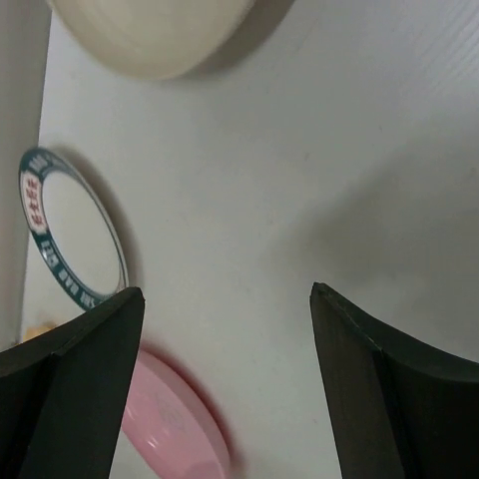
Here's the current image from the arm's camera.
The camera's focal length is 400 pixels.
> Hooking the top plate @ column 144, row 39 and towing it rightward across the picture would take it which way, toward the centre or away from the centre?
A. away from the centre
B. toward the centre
B
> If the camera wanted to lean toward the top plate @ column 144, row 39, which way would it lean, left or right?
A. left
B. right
A
